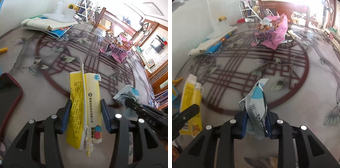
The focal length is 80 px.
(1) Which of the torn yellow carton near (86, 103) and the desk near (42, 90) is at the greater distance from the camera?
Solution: the desk
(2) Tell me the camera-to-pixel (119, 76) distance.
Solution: about 279 mm
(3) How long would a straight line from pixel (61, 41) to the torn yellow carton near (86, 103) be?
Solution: about 251 mm
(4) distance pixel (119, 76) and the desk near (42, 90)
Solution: about 259 mm
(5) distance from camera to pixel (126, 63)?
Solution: about 371 mm
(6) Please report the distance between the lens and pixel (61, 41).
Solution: about 255 mm
